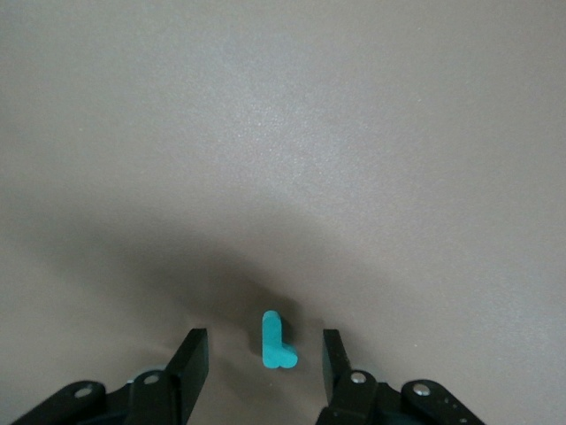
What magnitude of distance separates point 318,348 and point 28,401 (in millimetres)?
139

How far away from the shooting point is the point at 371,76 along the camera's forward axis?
0.16 m

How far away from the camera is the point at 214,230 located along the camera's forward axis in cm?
16.2

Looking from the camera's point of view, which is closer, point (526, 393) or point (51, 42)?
point (51, 42)

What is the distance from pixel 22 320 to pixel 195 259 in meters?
0.09

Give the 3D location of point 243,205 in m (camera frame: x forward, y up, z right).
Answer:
(0.162, 0.005, -0.020)

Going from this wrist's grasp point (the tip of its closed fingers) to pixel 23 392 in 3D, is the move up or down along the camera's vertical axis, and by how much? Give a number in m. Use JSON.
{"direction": "down", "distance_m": 0.020}

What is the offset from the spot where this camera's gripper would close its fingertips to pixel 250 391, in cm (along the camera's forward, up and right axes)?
(0.3, -2.4, -0.7)

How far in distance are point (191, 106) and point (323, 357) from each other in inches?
5.10

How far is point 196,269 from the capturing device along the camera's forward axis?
0.16 metres

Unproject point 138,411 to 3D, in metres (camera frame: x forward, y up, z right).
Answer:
(0.091, -0.052, -0.039)

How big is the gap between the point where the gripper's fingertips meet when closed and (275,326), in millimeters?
13

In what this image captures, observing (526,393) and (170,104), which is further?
(526,393)

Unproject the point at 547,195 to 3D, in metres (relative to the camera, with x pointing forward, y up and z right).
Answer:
(0.172, 0.011, 0.133)

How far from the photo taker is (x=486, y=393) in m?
0.18

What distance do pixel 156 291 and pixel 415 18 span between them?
17.9cm

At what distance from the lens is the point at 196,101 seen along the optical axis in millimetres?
158

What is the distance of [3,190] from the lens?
0.506 feet

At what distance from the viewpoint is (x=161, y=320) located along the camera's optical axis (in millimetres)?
162

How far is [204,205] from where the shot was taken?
0.528ft

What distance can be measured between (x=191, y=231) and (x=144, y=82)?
7.1 centimetres

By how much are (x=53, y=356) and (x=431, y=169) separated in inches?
7.92

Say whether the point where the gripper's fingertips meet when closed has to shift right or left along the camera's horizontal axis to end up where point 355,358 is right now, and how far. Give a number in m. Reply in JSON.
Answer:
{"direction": "right", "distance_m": 0.045}

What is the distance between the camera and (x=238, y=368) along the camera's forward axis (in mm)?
166
